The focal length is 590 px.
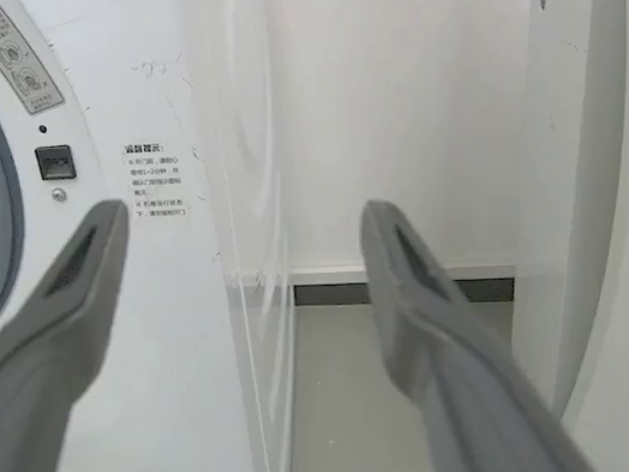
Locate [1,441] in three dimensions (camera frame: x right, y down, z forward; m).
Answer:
(-0.035, 0.023, 0.064)

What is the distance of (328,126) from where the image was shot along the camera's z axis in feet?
2.820

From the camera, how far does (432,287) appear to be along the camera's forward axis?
0.100m

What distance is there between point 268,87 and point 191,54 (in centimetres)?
44.4

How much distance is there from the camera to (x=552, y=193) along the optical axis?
2.029 feet

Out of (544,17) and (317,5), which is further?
(317,5)

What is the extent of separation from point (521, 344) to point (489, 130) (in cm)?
28.9

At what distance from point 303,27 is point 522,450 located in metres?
0.780

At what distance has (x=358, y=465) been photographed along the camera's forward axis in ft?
2.425

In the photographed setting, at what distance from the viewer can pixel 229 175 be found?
391 millimetres

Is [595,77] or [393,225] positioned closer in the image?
[393,225]

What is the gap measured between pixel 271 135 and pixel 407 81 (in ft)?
0.677

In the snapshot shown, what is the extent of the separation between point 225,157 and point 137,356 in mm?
148

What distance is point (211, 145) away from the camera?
34.3cm

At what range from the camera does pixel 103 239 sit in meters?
0.096

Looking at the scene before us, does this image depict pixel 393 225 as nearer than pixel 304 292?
Yes

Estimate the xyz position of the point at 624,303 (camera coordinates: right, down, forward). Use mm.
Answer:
(268, 57, 559)

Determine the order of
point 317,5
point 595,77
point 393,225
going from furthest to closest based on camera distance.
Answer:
1. point 317,5
2. point 595,77
3. point 393,225

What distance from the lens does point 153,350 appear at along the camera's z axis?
394 millimetres

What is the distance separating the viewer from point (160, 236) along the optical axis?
1.153 ft

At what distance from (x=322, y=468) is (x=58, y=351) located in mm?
711

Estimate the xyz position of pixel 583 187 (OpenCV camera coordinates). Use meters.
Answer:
(0.236, -0.044, 0.554)

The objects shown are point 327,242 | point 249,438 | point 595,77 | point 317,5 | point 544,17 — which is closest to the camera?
point 249,438
